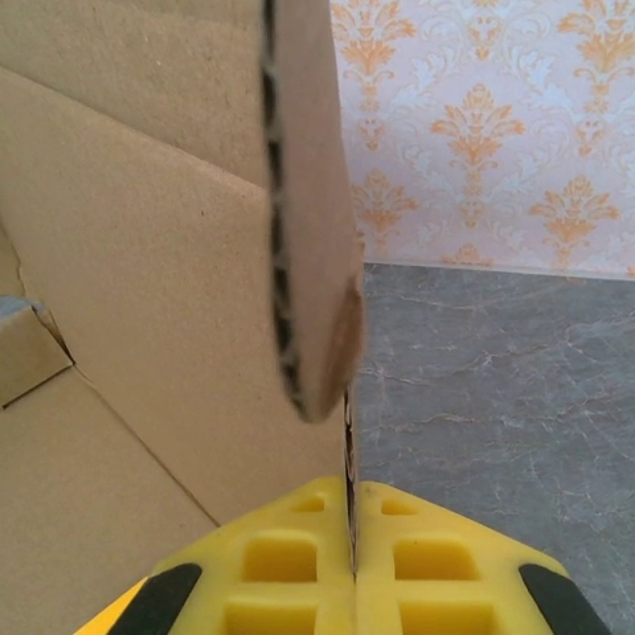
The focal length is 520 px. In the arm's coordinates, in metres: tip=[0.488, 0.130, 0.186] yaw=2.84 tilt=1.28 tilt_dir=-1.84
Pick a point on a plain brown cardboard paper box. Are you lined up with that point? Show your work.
Plain brown cardboard paper box: at (110, 423)
Going straight down, the gripper lands: below the image
Gap right in the image ≈ -0.164 m
Gap up in the image ≈ 0.134 m
Image right, in the arm's axes = (cos(yaw), sin(yaw)) = (cos(2.84), sin(2.84)) = (-0.955, 0.297)
Image up, in the arm's axes = (-sin(yaw), cos(yaw)) = (-0.297, -0.955)
Move = gap right × image right + gap up × image up = -0.164 × (-0.955, 0.297) + 0.134 × (-0.297, -0.955) = (0.117, -0.177) m
Goal = tip + move = (0.488, 0.130) + (0.117, -0.177) = (0.605, -0.047) m
Length of the move = √(0.117² + (-0.177)²) = 0.212 m
Lined up (within 0.02 m)? 0.212 ≥ 0.02, so no
